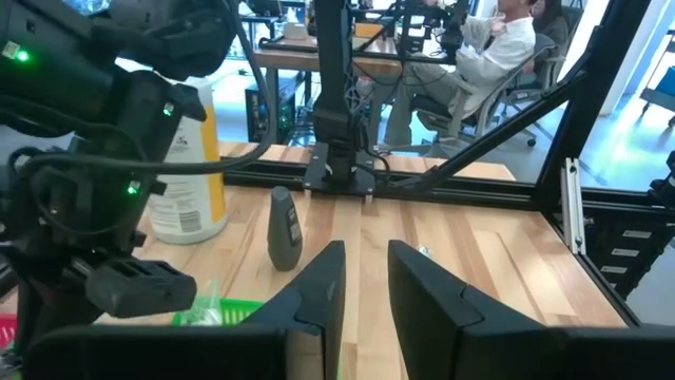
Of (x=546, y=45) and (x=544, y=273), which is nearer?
(x=544, y=273)

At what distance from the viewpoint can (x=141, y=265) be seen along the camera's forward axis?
0.668 feet

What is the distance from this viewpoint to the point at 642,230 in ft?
1.931

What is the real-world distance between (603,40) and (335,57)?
36.7 cm

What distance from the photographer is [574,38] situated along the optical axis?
275.5 centimetres

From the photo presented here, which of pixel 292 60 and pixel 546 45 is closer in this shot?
pixel 292 60

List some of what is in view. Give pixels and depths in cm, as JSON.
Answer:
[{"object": "bench", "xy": [485, 263], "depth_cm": 48.2}]

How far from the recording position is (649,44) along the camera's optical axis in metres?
3.485

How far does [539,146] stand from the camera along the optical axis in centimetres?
309.8

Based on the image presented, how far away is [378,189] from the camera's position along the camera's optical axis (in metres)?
0.609

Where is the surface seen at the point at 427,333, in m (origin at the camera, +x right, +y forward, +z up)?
(0.018, 0.071, -0.029)

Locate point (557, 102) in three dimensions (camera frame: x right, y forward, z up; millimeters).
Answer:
(327, 508, 135)

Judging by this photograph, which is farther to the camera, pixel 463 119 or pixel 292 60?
pixel 463 119

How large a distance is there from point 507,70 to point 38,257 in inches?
84.61

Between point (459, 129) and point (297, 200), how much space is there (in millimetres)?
1819

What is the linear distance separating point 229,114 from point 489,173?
297.9 centimetres

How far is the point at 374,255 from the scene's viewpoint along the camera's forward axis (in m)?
0.483

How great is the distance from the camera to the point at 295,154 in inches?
28.97
